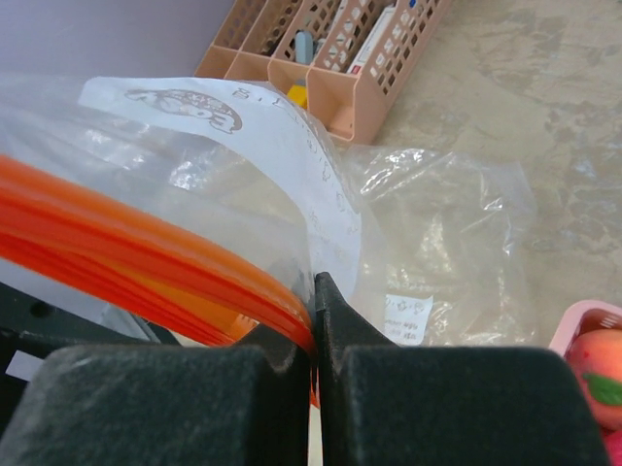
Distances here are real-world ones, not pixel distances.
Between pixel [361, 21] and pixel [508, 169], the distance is 29.9 cm.
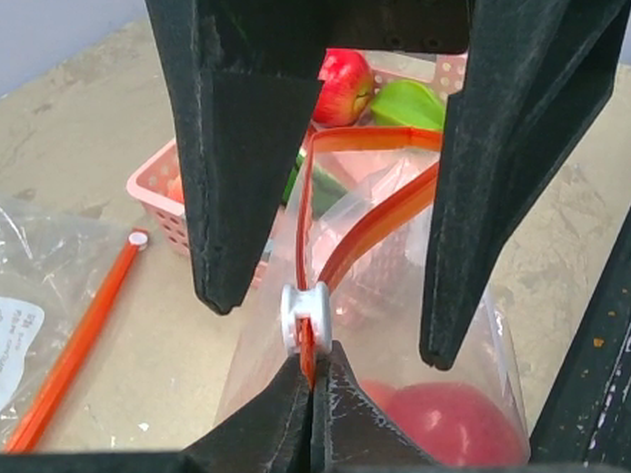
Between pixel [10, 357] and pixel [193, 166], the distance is 37.9 cm.
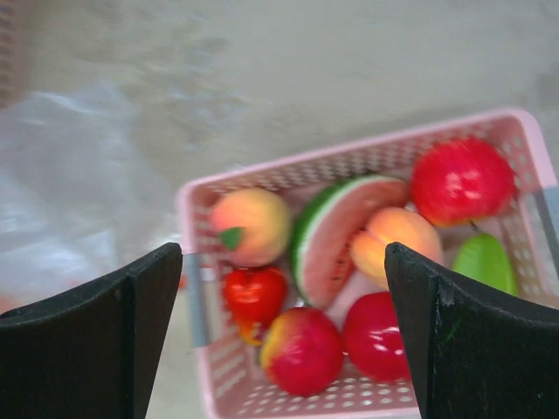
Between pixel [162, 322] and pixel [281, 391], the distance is 21.3 cm.
